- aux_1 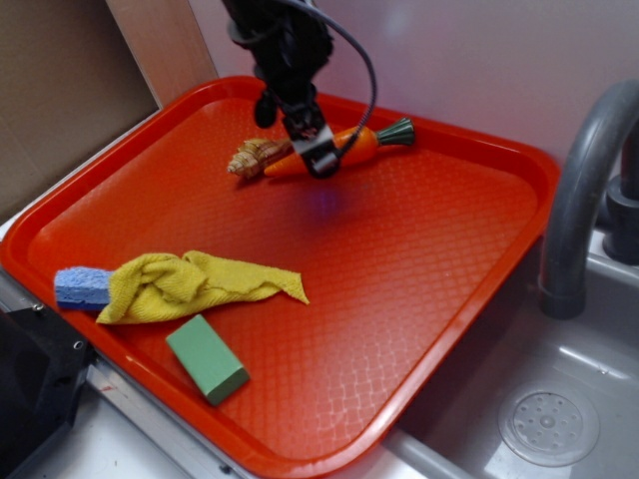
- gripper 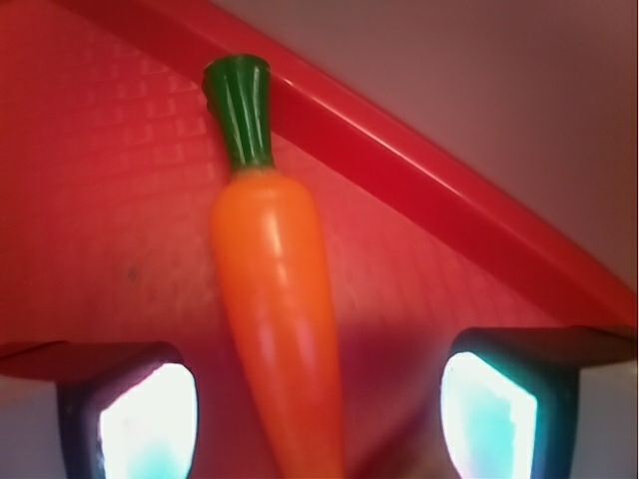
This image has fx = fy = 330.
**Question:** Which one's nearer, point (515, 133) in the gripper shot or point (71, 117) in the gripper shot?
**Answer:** point (71, 117) in the gripper shot

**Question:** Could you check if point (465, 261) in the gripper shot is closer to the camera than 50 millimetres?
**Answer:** No.

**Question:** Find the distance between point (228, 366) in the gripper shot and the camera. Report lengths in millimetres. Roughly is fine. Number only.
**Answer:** 99

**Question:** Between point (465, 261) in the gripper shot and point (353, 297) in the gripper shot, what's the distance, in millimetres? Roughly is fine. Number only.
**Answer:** 46

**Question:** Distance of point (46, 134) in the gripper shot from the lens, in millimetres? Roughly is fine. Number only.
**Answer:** 100

